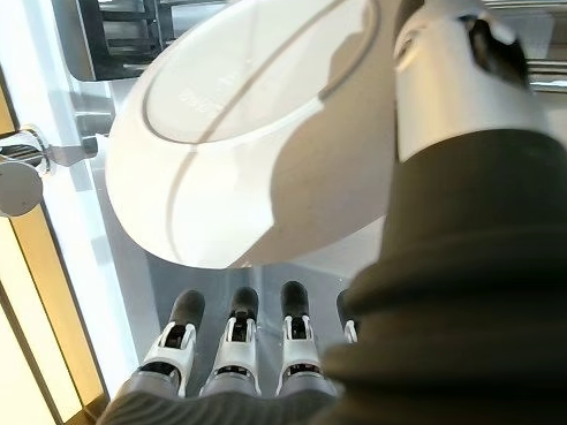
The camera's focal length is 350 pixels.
the point at (150, 232) camera depth ... 0.136 meters
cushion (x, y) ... Not found
the point at (175, 109) depth (from camera) ... 0.151 meters
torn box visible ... No
pixel of the plain white plate ... (248, 124)
